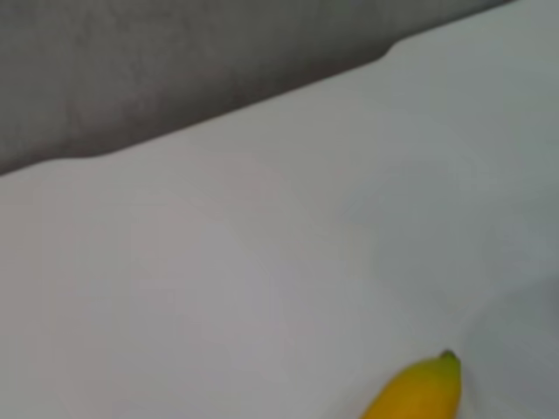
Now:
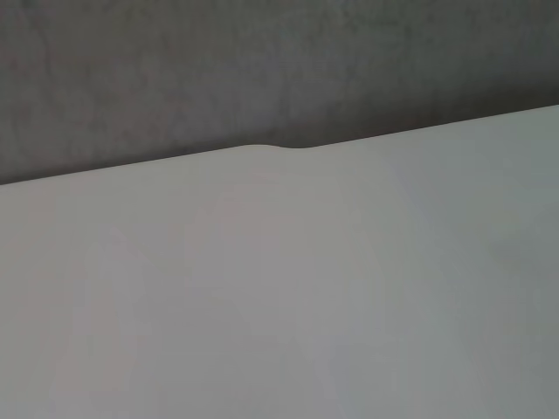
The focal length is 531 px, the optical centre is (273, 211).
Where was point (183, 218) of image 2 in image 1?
out of view
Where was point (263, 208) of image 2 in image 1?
[59, 230]
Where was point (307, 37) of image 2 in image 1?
[75, 41]
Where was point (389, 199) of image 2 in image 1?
[191, 195]
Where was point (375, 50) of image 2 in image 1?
[155, 43]
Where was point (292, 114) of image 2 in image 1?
[85, 122]
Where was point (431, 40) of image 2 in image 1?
[211, 25]
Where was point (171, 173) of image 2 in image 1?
out of view
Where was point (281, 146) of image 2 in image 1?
[84, 156]
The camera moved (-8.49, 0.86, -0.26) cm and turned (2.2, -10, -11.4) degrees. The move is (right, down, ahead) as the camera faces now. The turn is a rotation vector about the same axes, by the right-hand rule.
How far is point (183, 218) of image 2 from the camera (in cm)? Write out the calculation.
Same point in image 1: out of view, so can't triangulate
Estimated depth ~ 43.9 cm
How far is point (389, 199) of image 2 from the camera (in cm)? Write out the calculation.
Same point in image 1: (191, 195)
Lens distortion: small
With the camera's turn undone = (191, 195) rotated by (-2.2, 10, 11.4) degrees = (286, 209)
Disparity in x = 286 - 389 = -103 px
Pixels from centre = 286 - 273 = 13 px
Depth = (focal length * move right - pixels from centre * move ahead) / disparity = (531 * (-8.49) - 13 * (-0.26)) / (-103) = (-4508.19 - (-3.38)) / (-103) = -4504.81 / (-103) = 43.7 cm
